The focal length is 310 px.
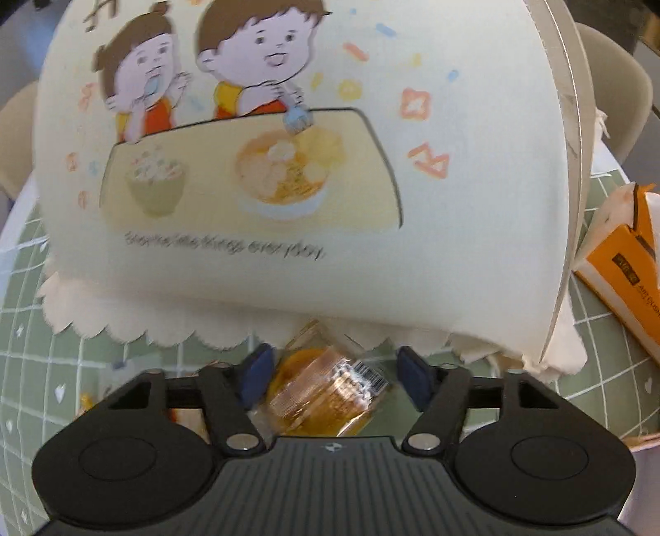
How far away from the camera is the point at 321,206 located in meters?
0.125

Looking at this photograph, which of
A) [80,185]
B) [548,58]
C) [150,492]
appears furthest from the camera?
[80,185]

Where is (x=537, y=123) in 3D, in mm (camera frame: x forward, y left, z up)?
(90, -80, 61)

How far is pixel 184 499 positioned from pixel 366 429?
0.437ft

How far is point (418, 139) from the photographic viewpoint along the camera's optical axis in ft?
0.343

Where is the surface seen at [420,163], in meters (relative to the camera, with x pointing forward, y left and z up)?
(0.109, -0.033, 0.044)

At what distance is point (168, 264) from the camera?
153 mm

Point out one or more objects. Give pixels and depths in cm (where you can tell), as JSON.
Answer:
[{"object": "scalloped white mat", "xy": [164, 322], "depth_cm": 17.8}, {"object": "orange carton", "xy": [622, 271]}, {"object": "golden see-through packet", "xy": [325, 396]}]

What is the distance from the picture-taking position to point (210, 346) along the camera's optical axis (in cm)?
17.5

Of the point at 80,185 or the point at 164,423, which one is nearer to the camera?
the point at 164,423

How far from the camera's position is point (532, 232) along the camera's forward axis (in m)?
0.112

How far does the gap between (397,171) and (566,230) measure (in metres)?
0.082

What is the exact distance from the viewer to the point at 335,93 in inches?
3.95

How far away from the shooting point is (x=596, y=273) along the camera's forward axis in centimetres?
16.3

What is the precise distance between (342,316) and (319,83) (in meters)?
0.107

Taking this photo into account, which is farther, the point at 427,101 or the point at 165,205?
the point at 165,205

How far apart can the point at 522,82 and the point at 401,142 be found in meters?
0.057

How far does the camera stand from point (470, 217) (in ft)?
0.380
